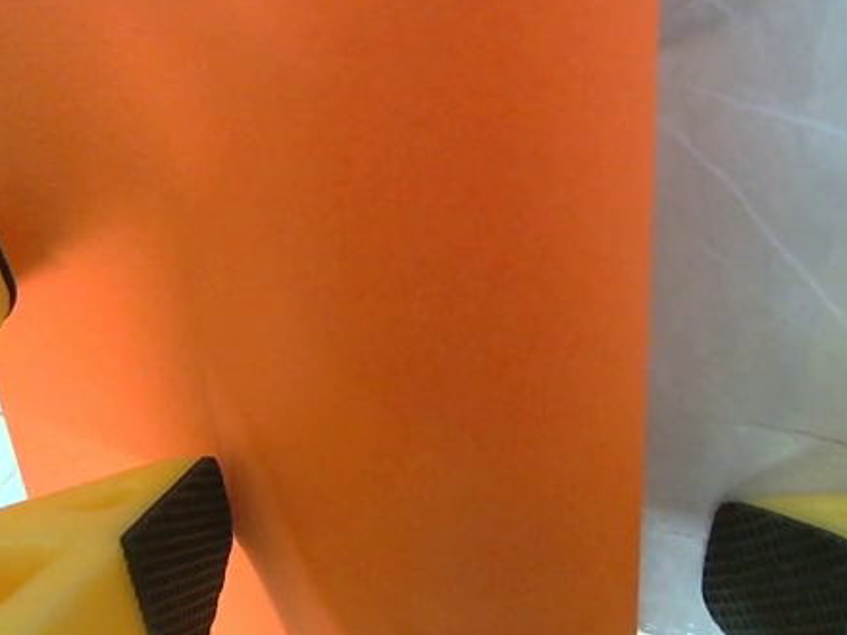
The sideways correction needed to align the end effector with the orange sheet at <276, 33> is 2 centimetres to the left.
